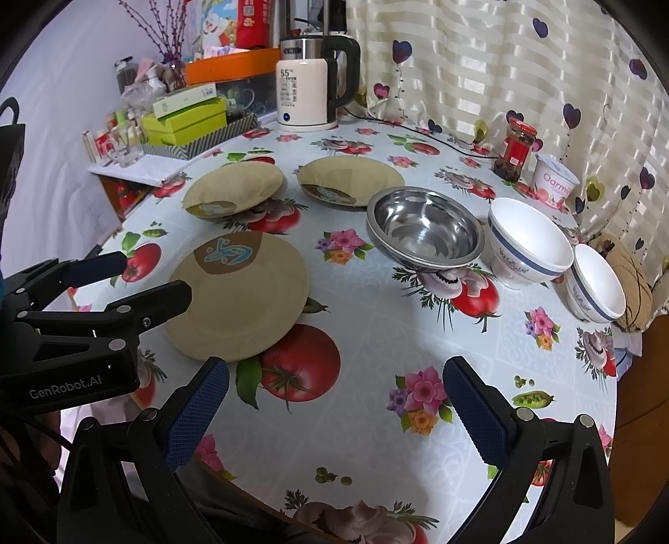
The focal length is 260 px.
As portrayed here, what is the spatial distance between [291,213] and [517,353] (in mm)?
303

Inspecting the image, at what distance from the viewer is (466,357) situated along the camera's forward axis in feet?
0.653

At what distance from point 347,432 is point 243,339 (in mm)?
111

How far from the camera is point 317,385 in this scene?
7.35 inches

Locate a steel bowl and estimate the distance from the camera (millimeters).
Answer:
[427, 225], 293 millimeters

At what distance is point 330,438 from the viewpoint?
6.36 inches

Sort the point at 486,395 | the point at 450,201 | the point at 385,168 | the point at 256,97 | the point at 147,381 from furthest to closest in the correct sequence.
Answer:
1. the point at 256,97
2. the point at 385,168
3. the point at 450,201
4. the point at 147,381
5. the point at 486,395

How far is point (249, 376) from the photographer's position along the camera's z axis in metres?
0.188

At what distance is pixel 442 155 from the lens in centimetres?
46.5

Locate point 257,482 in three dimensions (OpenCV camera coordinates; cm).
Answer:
(-5.4, 14.0, 13.7)

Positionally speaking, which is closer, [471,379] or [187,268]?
[471,379]

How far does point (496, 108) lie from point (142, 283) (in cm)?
75.3

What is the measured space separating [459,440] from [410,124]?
0.696m

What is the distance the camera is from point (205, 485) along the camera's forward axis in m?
0.129

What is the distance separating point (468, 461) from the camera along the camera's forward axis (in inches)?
5.65

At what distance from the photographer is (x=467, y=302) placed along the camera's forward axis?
236mm

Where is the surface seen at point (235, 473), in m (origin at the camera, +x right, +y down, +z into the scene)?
(-0.071, 0.136, 0.139)

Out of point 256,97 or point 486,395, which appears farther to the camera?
point 256,97
